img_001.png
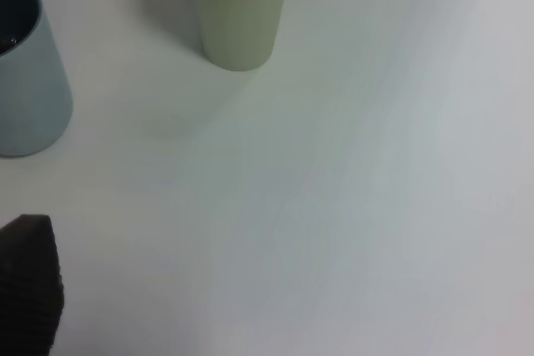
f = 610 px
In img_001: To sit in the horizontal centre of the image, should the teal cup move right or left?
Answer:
right
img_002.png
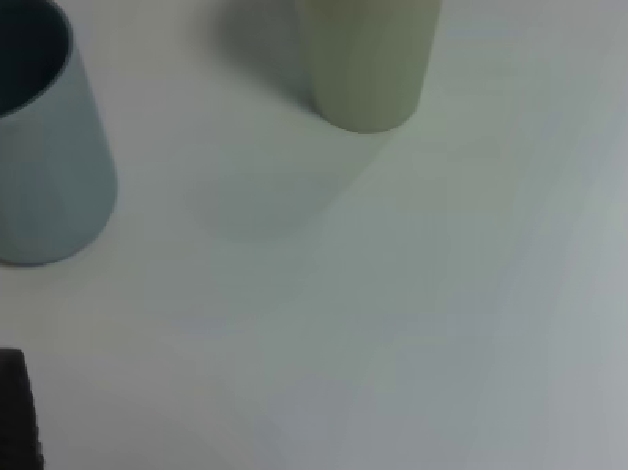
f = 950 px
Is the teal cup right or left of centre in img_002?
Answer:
left
